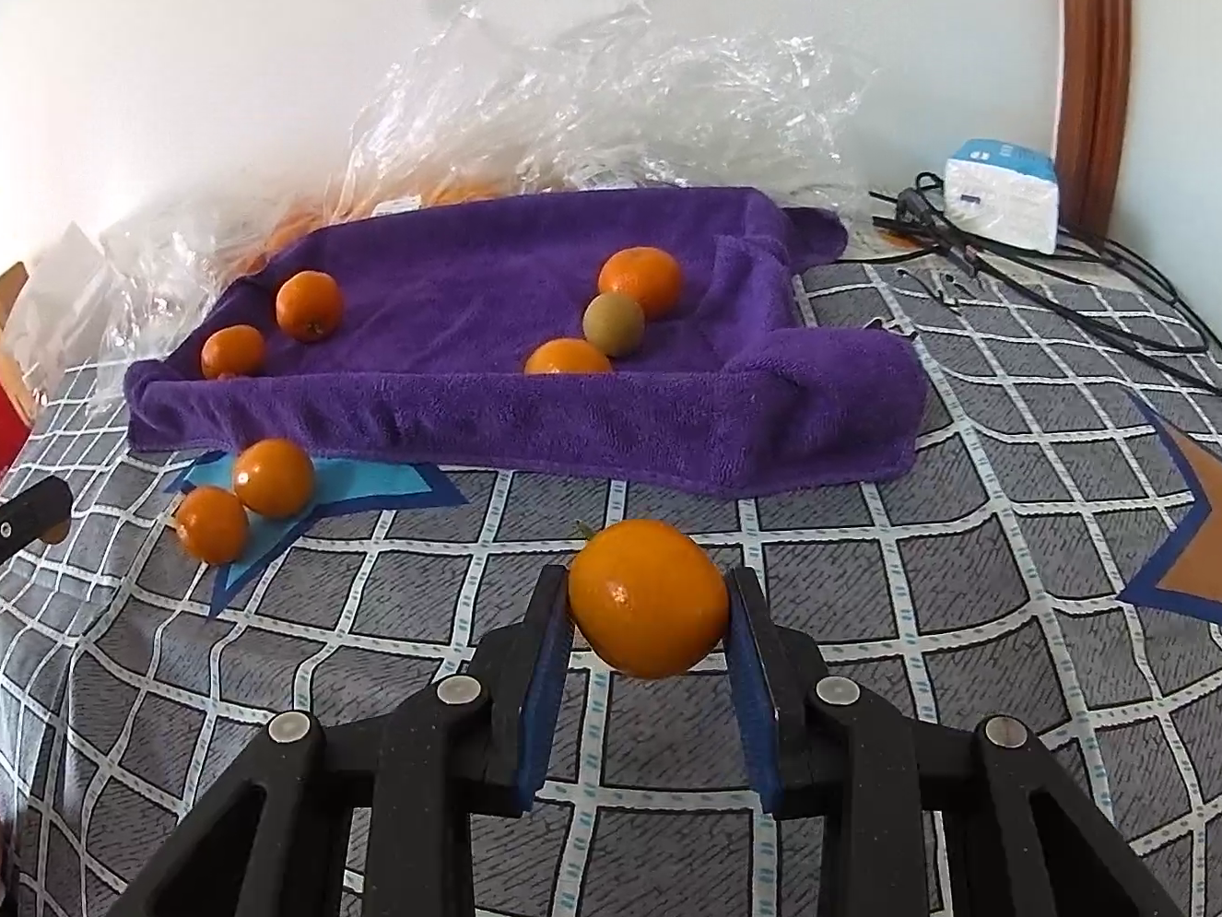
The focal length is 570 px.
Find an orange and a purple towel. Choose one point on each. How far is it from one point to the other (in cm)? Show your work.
Orange: at (649, 599), depth ≈ 9.8 cm
Purple towel: at (731, 399), depth ≈ 17.2 cm
Gap across the image ≈ 4.8 cm
Depth gap = 17.2 - 9.8 = 7.4 cm
Distance = √(gap across the image² + depth gap²) = √(4.8² + 7.4²) = 8.8 cm
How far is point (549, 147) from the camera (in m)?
0.403
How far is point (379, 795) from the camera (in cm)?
5.2
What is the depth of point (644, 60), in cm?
37.8
